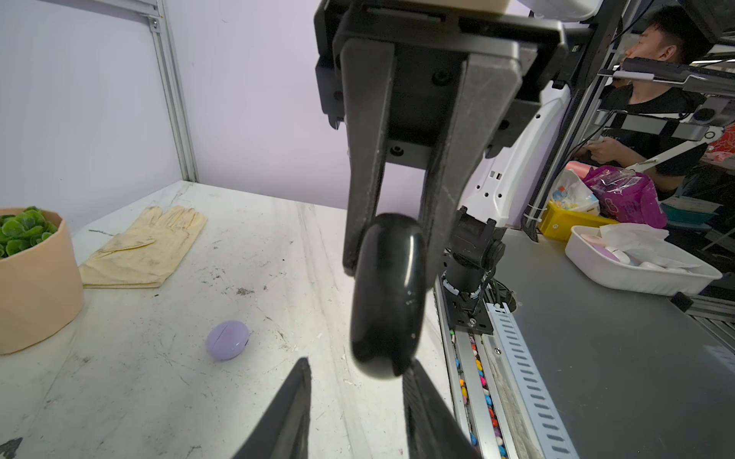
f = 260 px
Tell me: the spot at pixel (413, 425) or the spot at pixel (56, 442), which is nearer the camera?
The spot at pixel (413, 425)
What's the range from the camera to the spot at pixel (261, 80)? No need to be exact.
0.67 meters
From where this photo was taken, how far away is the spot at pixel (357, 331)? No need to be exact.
0.07 meters
